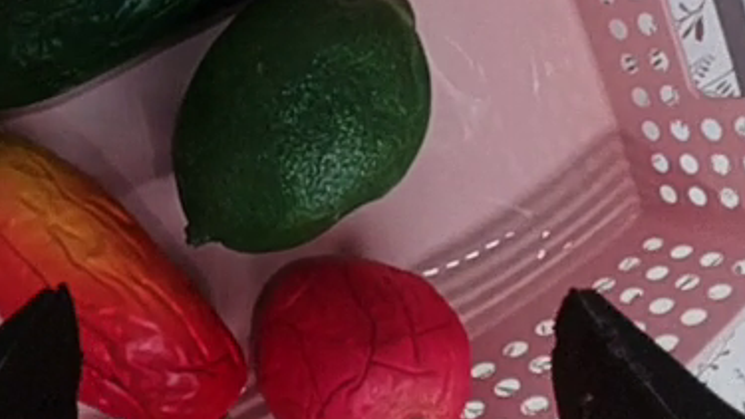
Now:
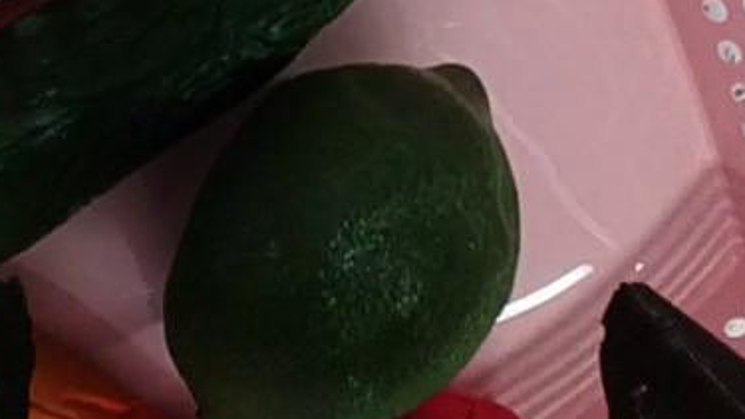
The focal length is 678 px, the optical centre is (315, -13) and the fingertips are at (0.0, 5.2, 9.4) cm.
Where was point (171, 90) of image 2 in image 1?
out of view
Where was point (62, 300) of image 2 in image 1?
[92, 155]
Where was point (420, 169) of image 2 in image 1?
[359, 27]
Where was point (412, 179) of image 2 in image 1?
[353, 31]
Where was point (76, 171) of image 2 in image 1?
[130, 17]
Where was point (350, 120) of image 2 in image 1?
out of view
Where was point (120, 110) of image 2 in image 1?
out of view
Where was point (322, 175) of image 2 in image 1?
[293, 23]
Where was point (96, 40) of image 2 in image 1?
out of view
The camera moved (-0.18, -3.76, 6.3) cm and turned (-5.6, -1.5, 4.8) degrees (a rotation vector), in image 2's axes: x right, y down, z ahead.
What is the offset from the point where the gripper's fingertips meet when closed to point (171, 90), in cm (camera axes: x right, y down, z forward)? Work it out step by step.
Match in image 1: out of view, so can't triangulate
Estimated depth ≈ 12.1 cm
Right of the camera = (x − centre x) × depth ÷ focal length = (171 − 315) × 12.1 ÷ 678 = -2.6 cm
Down from the camera = (y − centre y) × depth ÷ focal length = (90 − (-13)) × 12.1 ÷ 678 = 1.8 cm
From the fingertips = (right, down, depth) − fingertips = (-2.6, 1.8, 12.1) − (0.0, 5.2, 9.4) = (-2.6, -3.4, 2.7) cm
Between the fingers? no
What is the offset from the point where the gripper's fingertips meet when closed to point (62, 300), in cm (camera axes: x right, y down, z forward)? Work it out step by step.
Match in image 1: (92, 155)
Lens distortion: too large to triangulate
Estimated depth ≈ 14.3 cm
Right of the camera ≈ -6.1 cm
Down from the camera ≈ 7.5 cm
From the fingertips = (right, down, depth) − fingertips = (-6.1, 7.5, 14.3) − (0.0, 5.2, 9.4) = (-6.1, 2.3, 4.9) cm
Between the fingers? no
